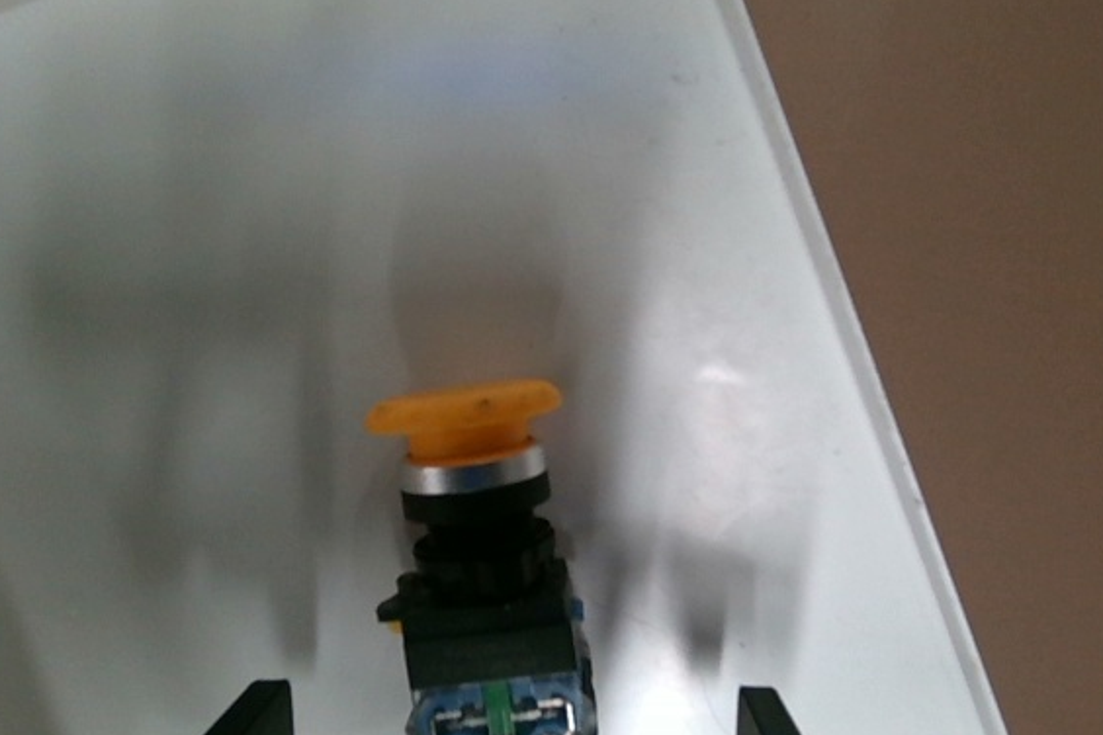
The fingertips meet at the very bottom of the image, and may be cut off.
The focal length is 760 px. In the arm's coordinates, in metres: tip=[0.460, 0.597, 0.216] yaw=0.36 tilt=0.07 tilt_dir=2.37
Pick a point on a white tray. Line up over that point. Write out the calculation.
White tray: pixel (176, 212)
Spot straight below the gripper: (522, 704)
Gap right in the picture ~ -0.076 m
Gap up in the picture ~ 0.109 m
Picture right, in the arm's axes = (cos(yaw), sin(yaw)) = (cos(0.36), sin(0.36)) = (0.936, 0.352)
Picture up, in the arm's axes = (-sin(yaw), cos(yaw)) = (-0.352, 0.936)
Move = gap right * picture right + gap up * picture up = -0.076 * (0.936, 0.352) + 0.109 * (-0.352, 0.936) = (-0.110, 0.075) m
Goal = tip + move = (0.460, 0.597) + (-0.110, 0.075) = (0.350, 0.672) m
Distance to move = sqrt((-0.110)**2 + 0.075**2) = 0.133 m
Lined up before the move (within 0.02 m)? 0.133 >= 0.02, so no
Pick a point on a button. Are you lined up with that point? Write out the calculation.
Button: pixel (491, 622)
Spot straight below the gripper: (522, 704)
Gap right in the picture ~ -0.005 m
Gap up in the picture ~ 0.022 m
Picture right, in the arm's axes = (cos(yaw), sin(yaw)) = (cos(0.36), sin(0.36)) = (0.936, 0.352)
Picture up, in the arm's axes = (-sin(yaw), cos(yaw)) = (-0.352, 0.936)
Move = gap right * picture right + gap up * picture up = -0.005 * (0.936, 0.352) + 0.022 * (-0.352, 0.936) = (-0.012, 0.019) m
Goal = tip + move = (0.460, 0.597) + (-0.012, 0.019) = (0.448, 0.616) m
Distance to move = sqrt((-0.012)**2 + 0.019**2) = 0.022 m
Lined up (within 0.02 m)? 0.022 >= 0.02, so no
